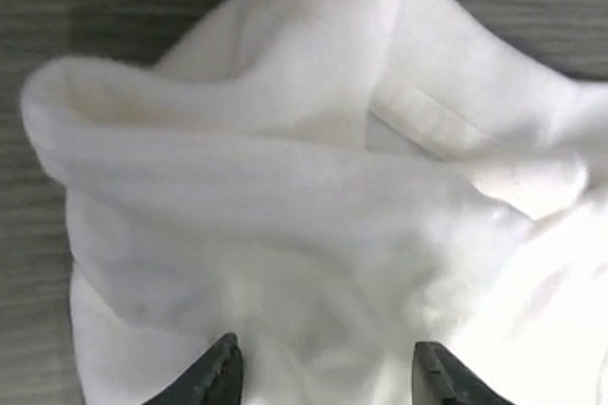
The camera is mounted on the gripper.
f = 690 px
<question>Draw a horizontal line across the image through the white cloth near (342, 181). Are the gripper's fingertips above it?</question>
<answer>No.</answer>
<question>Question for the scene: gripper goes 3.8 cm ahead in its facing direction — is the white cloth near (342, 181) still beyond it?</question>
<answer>No.</answer>
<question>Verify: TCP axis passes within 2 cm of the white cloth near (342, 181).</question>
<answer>No.</answer>
